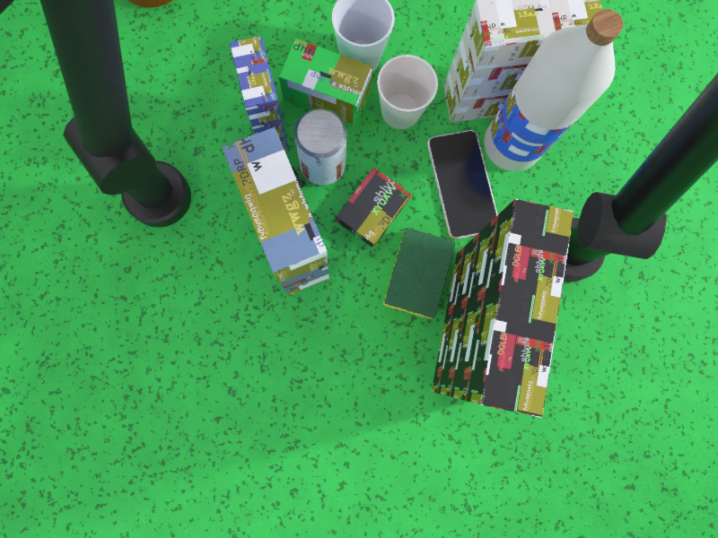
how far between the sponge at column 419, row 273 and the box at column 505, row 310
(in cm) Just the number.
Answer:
27.1
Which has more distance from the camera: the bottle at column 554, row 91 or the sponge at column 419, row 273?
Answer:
sponge
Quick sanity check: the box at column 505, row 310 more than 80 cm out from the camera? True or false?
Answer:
false
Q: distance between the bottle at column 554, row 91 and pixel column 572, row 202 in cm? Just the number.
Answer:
26.5
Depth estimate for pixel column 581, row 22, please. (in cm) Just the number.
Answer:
67.9
